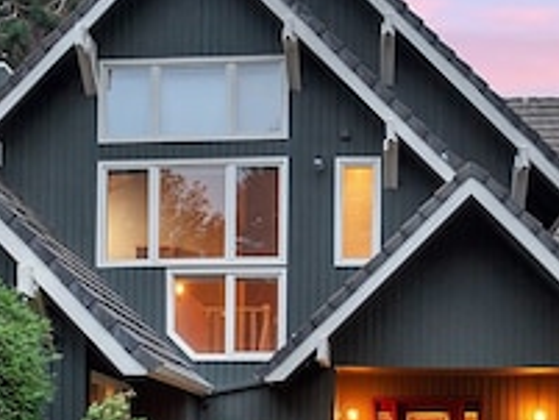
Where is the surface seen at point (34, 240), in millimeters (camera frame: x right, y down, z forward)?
(-2313, 292, 12255)

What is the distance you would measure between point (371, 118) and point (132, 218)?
323 centimetres

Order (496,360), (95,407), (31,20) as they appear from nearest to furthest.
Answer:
(95,407) → (496,360) → (31,20)

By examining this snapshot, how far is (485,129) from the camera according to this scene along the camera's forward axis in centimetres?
1669

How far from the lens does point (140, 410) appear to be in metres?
14.6

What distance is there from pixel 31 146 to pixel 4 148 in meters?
0.35

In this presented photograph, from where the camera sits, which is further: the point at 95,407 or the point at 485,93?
the point at 485,93

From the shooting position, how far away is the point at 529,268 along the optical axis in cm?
1449

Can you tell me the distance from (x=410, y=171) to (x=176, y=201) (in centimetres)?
292

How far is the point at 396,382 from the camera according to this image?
16.5 meters

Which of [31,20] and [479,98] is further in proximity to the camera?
[31,20]

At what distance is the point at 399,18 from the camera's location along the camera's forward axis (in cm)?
1651

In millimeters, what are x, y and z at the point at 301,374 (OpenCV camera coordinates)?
(260, 1907, 14961)

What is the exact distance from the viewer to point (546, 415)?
1621 cm

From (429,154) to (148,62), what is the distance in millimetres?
3723

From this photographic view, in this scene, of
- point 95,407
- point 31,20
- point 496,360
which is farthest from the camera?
point 31,20

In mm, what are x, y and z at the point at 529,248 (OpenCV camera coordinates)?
(2746, 429, 14147)

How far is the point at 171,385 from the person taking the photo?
13.7 m

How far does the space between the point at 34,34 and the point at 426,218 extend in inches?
691

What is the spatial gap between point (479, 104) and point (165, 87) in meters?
3.96

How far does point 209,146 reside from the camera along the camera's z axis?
635 inches

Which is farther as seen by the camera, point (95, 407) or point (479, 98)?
point (479, 98)

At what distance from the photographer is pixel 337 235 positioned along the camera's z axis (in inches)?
627
